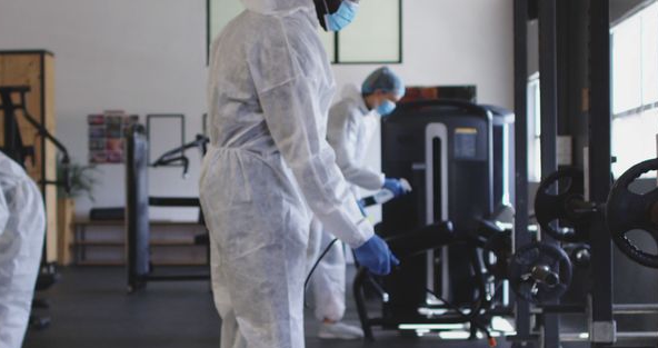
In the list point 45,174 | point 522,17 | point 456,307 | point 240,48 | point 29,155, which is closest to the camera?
point 240,48

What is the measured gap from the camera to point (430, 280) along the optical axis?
6.53m

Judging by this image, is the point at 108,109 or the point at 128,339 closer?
the point at 128,339

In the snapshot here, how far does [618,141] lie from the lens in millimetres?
7075

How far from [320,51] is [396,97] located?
3468mm

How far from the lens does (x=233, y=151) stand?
2812 mm

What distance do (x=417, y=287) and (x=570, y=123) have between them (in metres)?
2.05

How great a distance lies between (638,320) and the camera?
5.99 metres

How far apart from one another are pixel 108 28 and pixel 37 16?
0.87 m

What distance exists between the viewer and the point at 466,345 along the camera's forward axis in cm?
609

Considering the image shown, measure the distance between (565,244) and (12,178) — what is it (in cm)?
232

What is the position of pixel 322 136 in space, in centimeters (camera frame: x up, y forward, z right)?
(10, 282, -2)

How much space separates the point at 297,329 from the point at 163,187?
31.8 ft

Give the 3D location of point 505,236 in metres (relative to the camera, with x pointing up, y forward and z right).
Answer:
(-0.28, 4.79, 0.80)

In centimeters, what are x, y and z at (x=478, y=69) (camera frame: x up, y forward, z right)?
(122, 1248, 175)

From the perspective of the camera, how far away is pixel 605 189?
2899 millimetres

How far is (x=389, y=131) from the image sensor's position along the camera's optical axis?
6.58m

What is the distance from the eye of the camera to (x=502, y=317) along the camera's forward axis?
7.32 m

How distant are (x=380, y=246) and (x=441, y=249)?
3.69 m

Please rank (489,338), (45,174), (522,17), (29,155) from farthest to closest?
(45,174) → (29,155) → (489,338) → (522,17)

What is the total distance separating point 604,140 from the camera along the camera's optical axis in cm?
285

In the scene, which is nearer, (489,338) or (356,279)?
(489,338)
